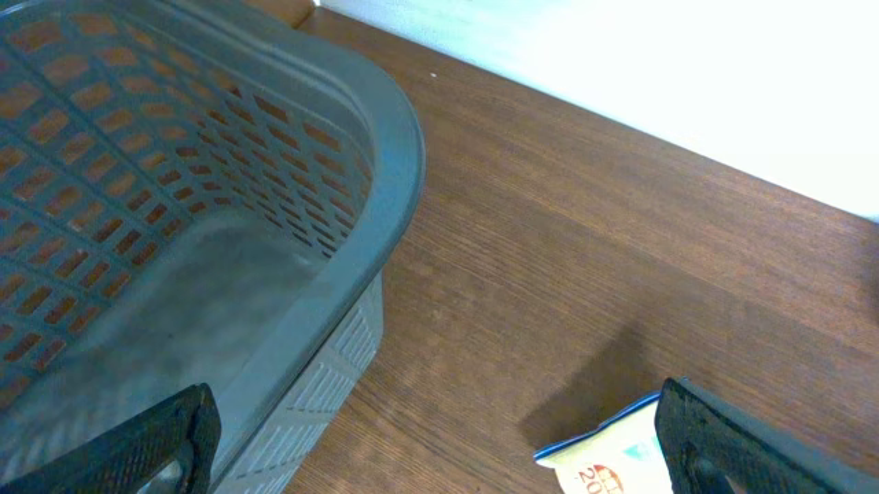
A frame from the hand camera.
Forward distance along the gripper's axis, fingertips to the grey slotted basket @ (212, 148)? The grey slotted basket @ (212, 148) is 0.297 metres ahead.
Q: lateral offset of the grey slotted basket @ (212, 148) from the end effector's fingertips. About 0.191 metres left.
